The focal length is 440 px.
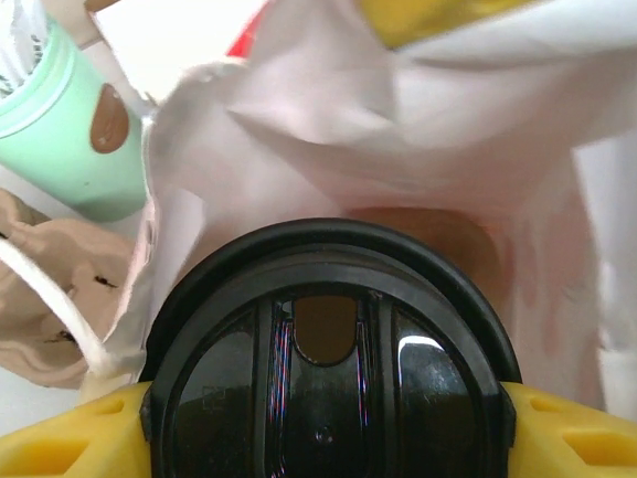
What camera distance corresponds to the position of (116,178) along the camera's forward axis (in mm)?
369

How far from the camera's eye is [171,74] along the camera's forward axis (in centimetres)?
40.7

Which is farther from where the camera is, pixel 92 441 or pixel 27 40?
pixel 27 40

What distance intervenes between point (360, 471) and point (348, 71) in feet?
0.28

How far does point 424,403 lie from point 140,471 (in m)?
0.05

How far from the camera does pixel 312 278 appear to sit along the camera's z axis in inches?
3.34

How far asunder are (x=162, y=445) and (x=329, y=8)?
0.09 meters

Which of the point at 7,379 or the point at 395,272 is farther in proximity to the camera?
the point at 7,379

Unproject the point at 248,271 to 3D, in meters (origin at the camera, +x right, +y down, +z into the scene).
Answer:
(-0.014, 0.006, 0.087)

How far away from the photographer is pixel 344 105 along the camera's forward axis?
105 mm

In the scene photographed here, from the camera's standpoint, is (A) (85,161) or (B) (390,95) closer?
(B) (390,95)

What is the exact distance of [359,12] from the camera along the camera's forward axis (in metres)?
0.09

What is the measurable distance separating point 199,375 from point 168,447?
0.01m

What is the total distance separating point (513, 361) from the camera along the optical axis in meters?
0.09

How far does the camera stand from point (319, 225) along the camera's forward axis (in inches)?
3.82

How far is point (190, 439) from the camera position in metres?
0.08

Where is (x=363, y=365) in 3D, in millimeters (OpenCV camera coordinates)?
(9, 25, 86)
